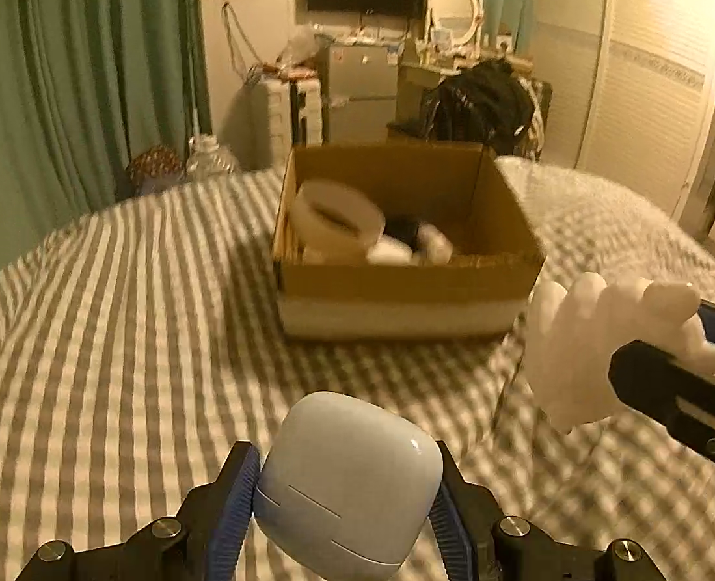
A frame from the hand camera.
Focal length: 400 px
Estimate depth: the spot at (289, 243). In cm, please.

approx. 35.1 cm

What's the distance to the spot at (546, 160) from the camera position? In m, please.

approx. 2.738 m

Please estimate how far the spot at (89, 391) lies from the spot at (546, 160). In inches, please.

approx. 125.9 in

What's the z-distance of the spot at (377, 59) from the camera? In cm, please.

approx. 184.5 cm

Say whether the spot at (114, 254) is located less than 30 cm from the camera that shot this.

no

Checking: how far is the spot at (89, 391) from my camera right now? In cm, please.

approx. 21.4 cm

